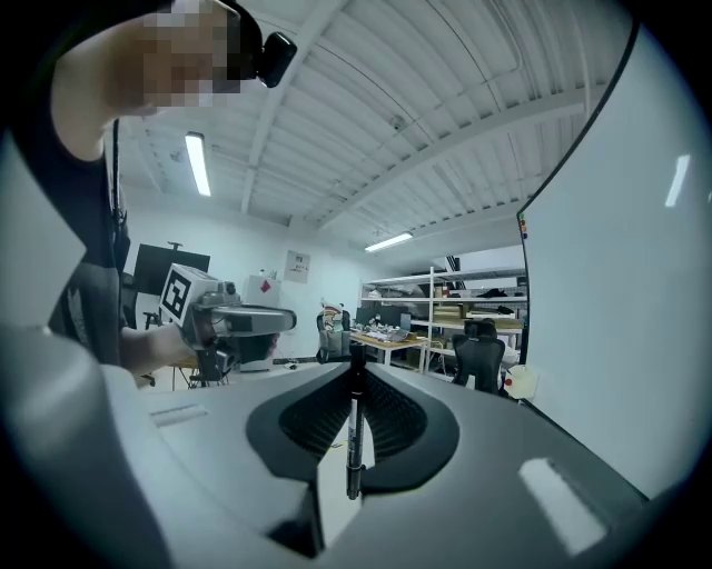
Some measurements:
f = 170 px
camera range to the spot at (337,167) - 185 centimeters.
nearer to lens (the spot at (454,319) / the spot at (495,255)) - The spot at (454,319).
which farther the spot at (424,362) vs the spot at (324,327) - The spot at (424,362).
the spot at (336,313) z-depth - 232 centimeters.
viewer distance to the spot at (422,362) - 250 centimeters.
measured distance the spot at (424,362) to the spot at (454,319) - 92 centimeters.
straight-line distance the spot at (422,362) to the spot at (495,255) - 362 centimeters.
